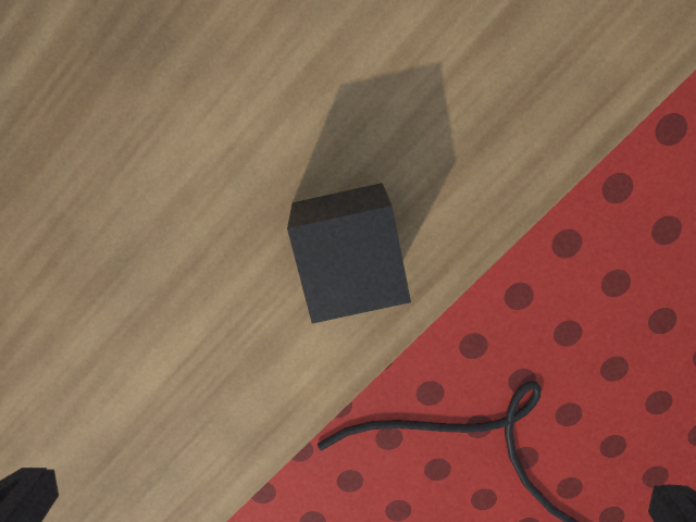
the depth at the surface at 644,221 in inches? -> 10.5 in
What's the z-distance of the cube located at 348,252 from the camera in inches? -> 8.9 in
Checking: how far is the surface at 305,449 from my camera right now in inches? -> 11.8 in
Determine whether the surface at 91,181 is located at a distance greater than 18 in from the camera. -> No
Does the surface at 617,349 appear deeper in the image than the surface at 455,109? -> Yes
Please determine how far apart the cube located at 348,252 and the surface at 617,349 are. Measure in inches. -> 5.7 in
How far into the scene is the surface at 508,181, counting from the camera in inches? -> 10.2 in
